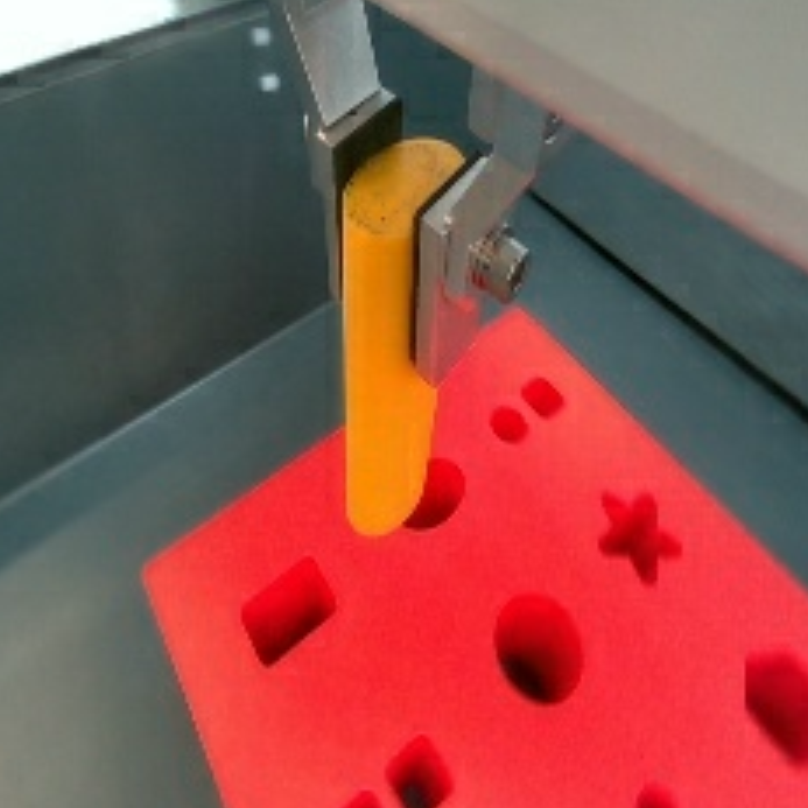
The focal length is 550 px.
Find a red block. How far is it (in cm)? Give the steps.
Pixel: (568, 655)
Edges: (152, 591), (806, 591)
Size in the image = 806 − 152 = 654 px
Real size ≈ 27.6 cm
Distance from the camera = focal length × real size ÷ size in the image = 550 × 27.6 ÷ 654 = 23.2 cm
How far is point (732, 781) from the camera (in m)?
0.193
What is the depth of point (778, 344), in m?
0.351
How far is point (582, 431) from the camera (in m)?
0.273
